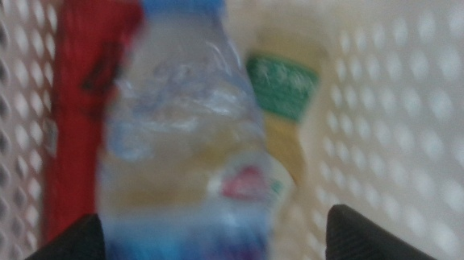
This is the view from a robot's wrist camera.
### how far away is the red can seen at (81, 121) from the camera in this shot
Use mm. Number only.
216

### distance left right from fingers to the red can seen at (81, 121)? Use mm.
77 to the left

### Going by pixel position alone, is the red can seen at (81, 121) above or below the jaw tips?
above

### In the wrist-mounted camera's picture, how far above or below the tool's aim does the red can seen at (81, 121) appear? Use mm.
7 up

